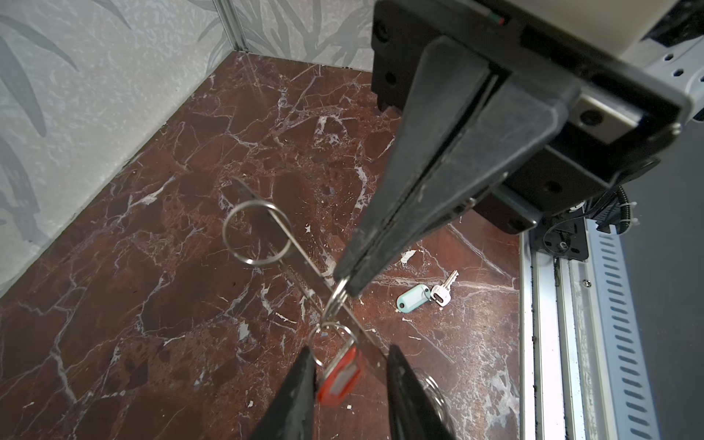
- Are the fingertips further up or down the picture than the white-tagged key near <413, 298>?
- The fingertips are further down in the picture.
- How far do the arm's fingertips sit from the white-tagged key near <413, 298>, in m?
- The straight-line distance between the gripper tips and the white-tagged key near <413, 298> is 0.256 meters.
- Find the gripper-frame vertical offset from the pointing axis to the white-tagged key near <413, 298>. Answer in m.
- The up/down move of the end effector in its own frame that lines it up with the white-tagged key near <413, 298> is 0.149 meters down.
